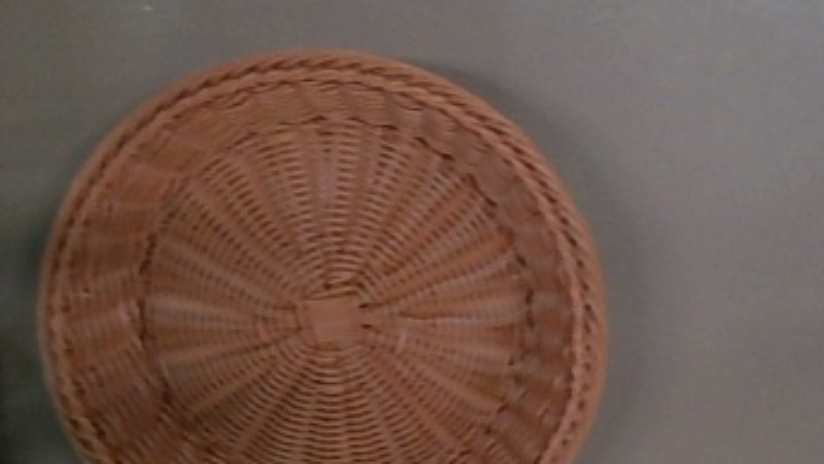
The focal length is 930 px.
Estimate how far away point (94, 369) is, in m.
0.500
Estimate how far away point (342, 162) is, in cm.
50.3
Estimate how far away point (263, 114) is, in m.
0.486
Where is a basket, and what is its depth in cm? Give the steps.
Position in the image: (323, 330)
Opposite edges: (44, 348), (602, 297)
Size in the image = √((602 − 44)² + (348 − 297)²) = 560 px
Physical size ≈ 28.9 cm
Depth = focal length × physical size / size in the image = 930 × 28.9 / 560 = 48.0 cm
